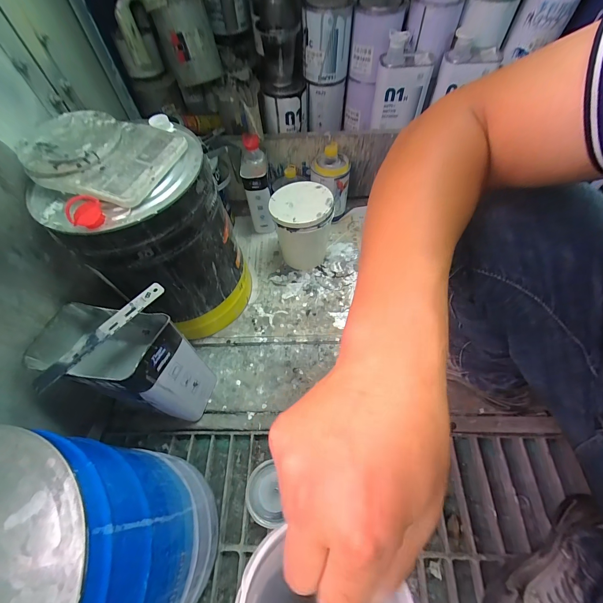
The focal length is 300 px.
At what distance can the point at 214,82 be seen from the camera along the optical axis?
67.0cm

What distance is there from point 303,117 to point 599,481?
2.826 feet

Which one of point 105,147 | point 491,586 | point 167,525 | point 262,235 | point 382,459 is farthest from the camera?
point 262,235

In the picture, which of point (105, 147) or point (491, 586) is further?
point (491, 586)

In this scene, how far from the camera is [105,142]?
41.4cm

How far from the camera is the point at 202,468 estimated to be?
1.947ft

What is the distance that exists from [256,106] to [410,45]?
0.326 meters

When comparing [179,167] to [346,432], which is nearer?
[346,432]

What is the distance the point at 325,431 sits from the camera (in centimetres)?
14.4

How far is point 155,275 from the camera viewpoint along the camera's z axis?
482mm

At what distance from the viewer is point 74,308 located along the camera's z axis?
0.448 m

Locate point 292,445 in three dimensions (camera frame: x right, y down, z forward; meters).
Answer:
(-0.005, 0.071, 0.148)

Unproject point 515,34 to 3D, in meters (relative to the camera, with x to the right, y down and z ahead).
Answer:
(0.393, -0.490, 0.551)

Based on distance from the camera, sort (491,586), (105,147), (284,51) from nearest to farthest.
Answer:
(105,147) → (491,586) → (284,51)

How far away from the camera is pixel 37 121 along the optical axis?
440mm

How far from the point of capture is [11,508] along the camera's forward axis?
0.835ft

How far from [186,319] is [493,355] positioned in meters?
0.545

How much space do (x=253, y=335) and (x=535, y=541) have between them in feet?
2.084

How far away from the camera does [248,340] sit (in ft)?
2.299

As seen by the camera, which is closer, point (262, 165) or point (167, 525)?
point (167, 525)

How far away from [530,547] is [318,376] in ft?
1.448

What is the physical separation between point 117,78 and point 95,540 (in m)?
0.758

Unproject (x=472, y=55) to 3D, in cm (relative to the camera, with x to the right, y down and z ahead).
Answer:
(31.6, -45.5, 55.6)
